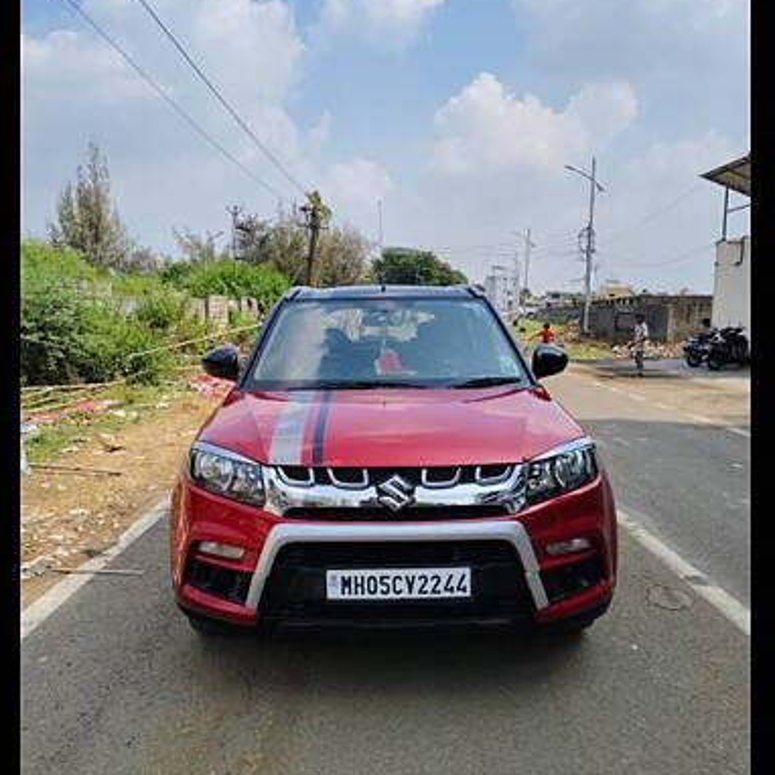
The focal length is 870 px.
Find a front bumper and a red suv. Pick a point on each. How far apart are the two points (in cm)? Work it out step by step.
Front bumper: at (414, 544), depth ≈ 305.5 cm
Red suv: at (390, 473), depth ≈ 312.3 cm
Offset across the image ≈ 25.8 cm
Depth offset = 312.3 − 305.5 = 6.8 cm
Distance = √(offset across the image² + depth offset²) = √(25.8² + 6.8²) = 26.7 cm
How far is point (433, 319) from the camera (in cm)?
464.7
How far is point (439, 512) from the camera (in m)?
3.101
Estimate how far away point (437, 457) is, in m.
3.159
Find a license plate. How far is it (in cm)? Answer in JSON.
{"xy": [398, 583], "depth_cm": 306.1}
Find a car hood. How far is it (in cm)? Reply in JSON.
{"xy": [392, 425], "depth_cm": 339.3}
